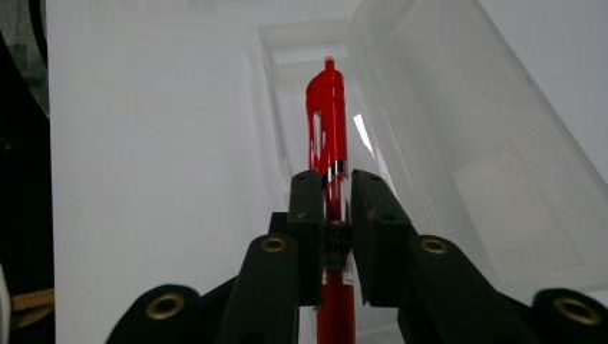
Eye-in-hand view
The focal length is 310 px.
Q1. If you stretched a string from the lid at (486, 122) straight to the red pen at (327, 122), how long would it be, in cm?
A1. about 8.7 cm

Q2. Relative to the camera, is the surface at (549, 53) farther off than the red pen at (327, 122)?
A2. yes

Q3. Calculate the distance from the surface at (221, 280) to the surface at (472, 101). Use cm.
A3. about 15.8 cm

